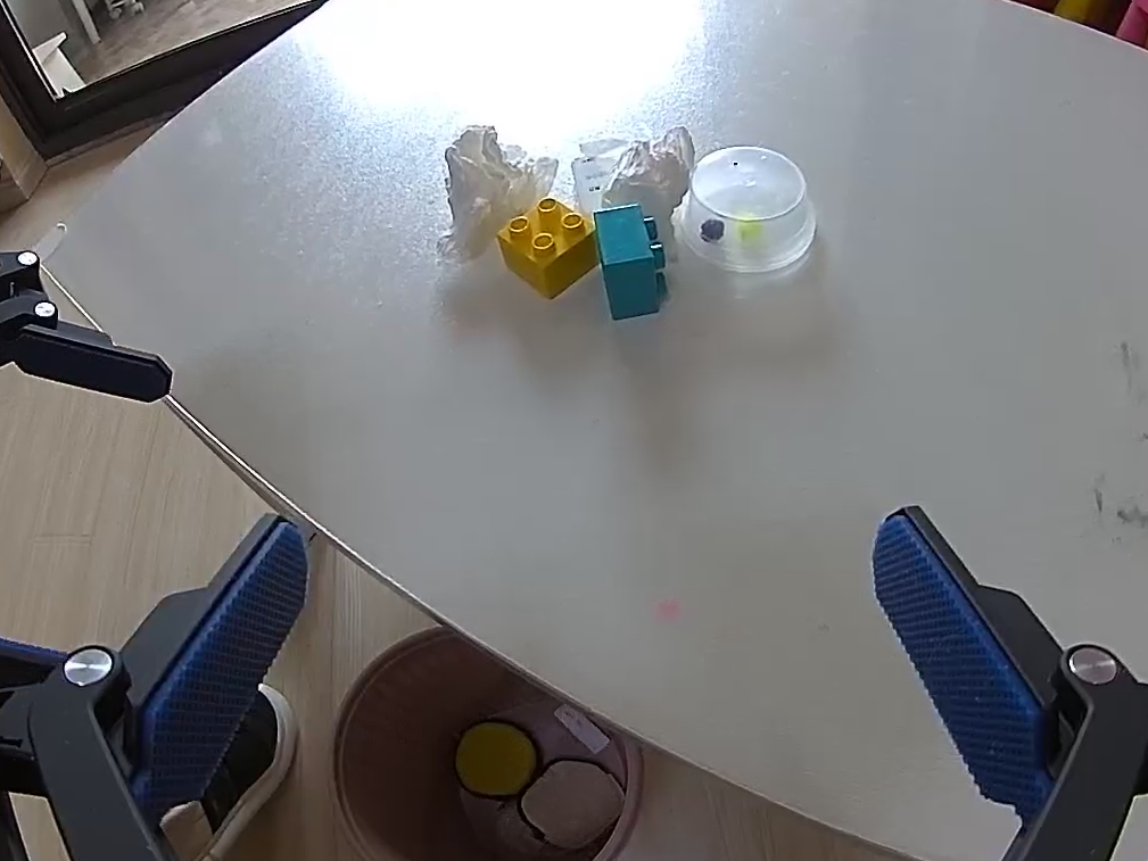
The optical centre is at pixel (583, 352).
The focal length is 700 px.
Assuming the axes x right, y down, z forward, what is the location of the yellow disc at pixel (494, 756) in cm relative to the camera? -8.1, 38.0, 53.2
